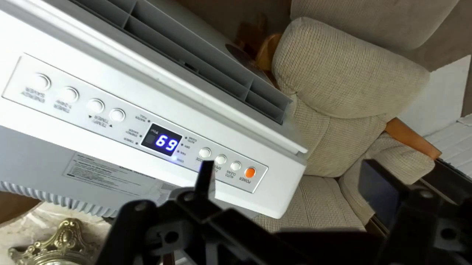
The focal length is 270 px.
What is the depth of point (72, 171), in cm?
34.1
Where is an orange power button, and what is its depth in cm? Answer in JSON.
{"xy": [249, 172], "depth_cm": 38.7}
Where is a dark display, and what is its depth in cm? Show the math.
Position in the image: (161, 141)
Opposite edges: (146, 133), (176, 147)
Size in the image = sqrt((176 - 146)^2 + (147 - 133)^2) = 33 px
True size: about 4.0 cm
Depth = focal length * true size / size in the image = 270 * 4.0 / 33 = 32.7 cm
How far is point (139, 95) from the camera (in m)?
0.298
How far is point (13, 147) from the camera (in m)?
0.303
